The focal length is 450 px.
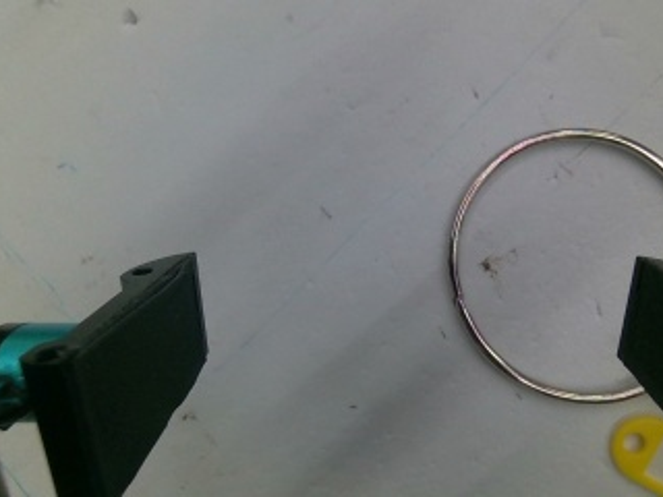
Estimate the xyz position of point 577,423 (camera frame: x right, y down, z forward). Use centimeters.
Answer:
(8.1, 5.7, 14.1)

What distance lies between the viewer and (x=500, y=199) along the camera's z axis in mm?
148

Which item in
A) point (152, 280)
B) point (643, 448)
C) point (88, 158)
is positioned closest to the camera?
point (152, 280)

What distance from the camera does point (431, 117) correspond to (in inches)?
6.00

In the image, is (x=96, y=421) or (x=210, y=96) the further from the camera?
(x=210, y=96)

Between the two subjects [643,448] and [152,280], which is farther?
[643,448]

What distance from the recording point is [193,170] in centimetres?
16.3

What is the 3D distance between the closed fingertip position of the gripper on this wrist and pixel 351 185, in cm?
5.3

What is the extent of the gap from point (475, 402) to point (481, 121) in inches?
3.74

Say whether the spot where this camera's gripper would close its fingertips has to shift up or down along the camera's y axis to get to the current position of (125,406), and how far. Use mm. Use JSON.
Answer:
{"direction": "down", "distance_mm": 17}

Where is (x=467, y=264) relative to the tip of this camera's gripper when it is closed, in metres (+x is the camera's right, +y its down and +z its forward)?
(0.027, -0.002, 0.036)

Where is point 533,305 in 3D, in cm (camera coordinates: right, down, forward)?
(6.7, 1.9, 14.4)

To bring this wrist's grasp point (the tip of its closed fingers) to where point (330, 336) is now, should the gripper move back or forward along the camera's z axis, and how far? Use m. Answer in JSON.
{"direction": "forward", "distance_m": 0.041}

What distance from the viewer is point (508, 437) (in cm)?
14.4

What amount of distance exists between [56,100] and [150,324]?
135 mm

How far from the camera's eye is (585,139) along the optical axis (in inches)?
5.70

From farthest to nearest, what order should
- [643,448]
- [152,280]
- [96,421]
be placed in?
[643,448] → [152,280] → [96,421]

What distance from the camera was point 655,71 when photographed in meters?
0.143

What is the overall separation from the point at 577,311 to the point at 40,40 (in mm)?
215

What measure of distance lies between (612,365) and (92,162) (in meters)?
0.193

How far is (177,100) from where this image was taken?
0.166 metres

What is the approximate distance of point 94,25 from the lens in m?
0.172

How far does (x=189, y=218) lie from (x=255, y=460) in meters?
0.087

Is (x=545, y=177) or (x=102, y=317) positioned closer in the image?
(x=102, y=317)

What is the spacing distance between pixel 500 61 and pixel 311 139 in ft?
0.231

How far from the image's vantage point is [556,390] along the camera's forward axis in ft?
0.465

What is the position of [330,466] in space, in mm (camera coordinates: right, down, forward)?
(0, 74, 151)
